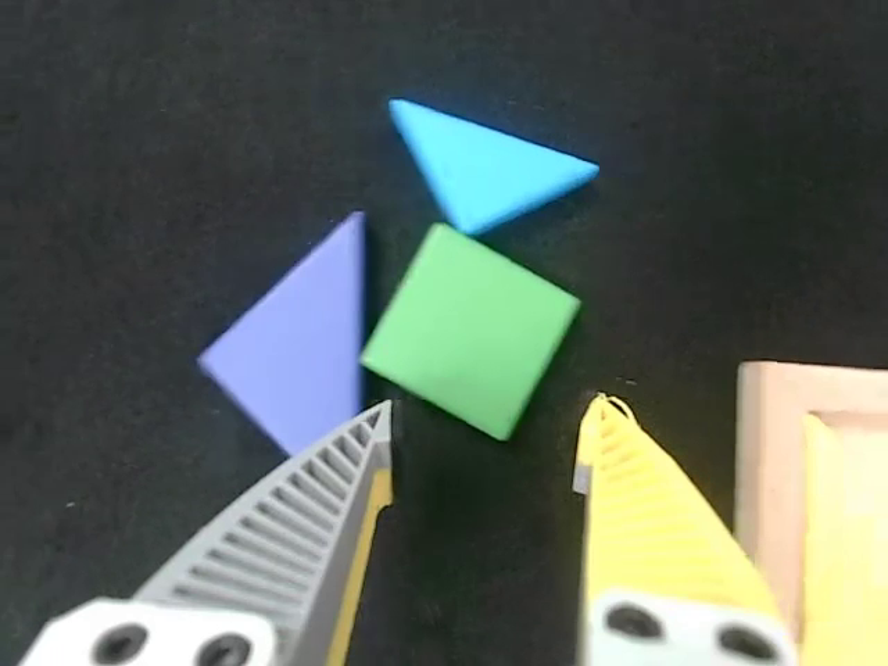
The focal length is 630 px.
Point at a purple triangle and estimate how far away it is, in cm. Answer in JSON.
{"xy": [299, 348], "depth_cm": 13.1}
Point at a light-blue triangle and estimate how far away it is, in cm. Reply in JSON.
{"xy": [486, 167], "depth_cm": 13.6}
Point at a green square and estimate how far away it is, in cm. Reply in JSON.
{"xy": [471, 329], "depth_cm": 13.2}
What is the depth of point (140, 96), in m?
0.14
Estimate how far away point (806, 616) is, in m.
0.13
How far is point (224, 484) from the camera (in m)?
0.14
